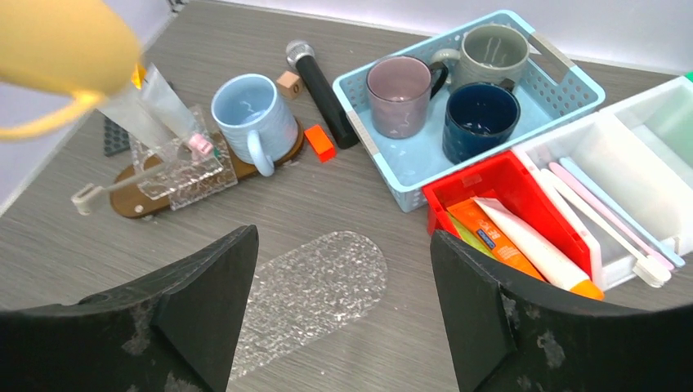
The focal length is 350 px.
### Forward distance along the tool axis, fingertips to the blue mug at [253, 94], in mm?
approximately 356 millimetres

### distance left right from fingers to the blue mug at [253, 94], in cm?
13.5 centimetres to the left

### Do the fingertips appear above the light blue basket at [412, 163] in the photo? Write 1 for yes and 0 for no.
0

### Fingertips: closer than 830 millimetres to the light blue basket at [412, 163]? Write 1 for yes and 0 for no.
1

